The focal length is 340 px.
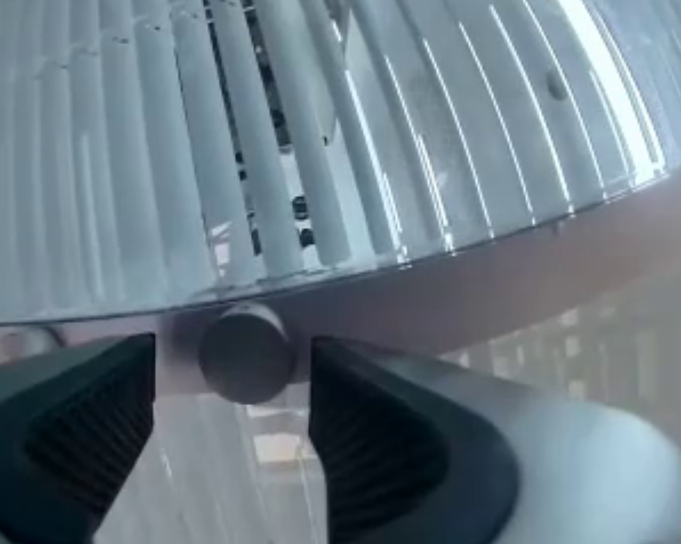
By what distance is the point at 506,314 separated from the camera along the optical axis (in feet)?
0.395

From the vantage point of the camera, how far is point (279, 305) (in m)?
0.112

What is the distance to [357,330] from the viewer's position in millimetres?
117

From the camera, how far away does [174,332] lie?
11.4 cm

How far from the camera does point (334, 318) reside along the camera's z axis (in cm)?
11.5

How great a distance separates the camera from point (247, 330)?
103mm

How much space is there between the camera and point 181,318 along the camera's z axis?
0.377 feet

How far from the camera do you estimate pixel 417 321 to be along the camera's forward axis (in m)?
0.119
